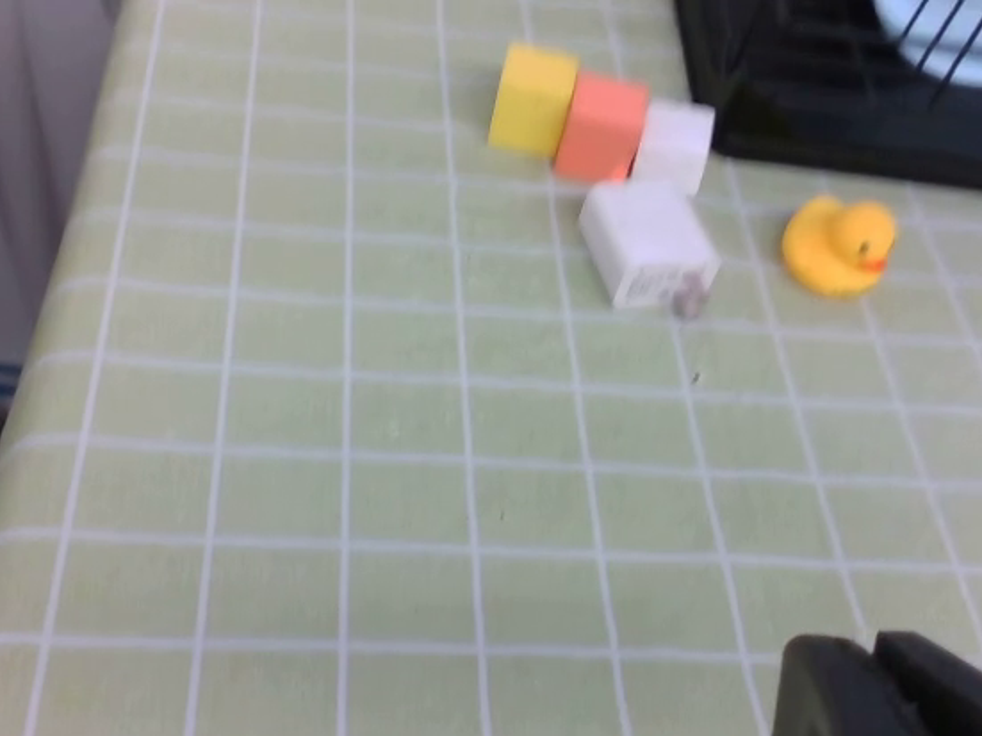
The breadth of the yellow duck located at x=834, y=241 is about 4.8 cm.
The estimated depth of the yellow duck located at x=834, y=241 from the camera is 49.8 cm.
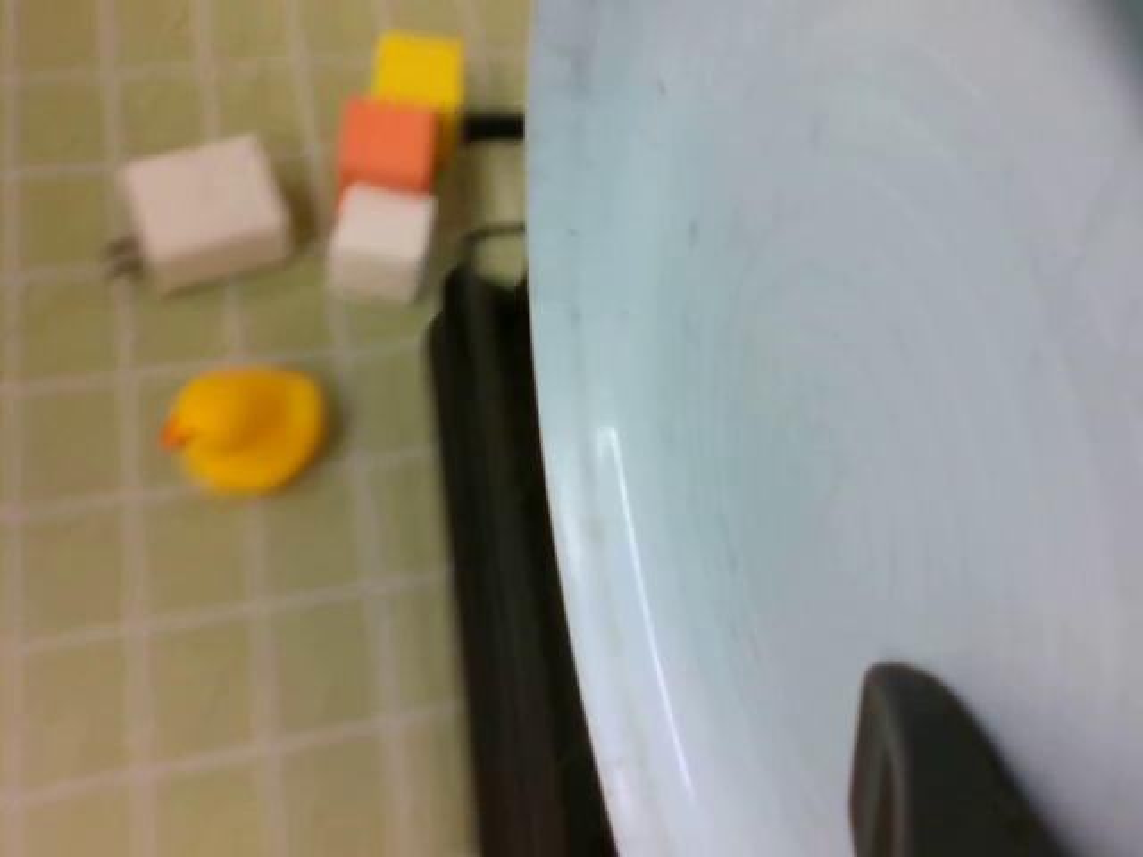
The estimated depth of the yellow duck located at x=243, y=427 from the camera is 37.8 cm.
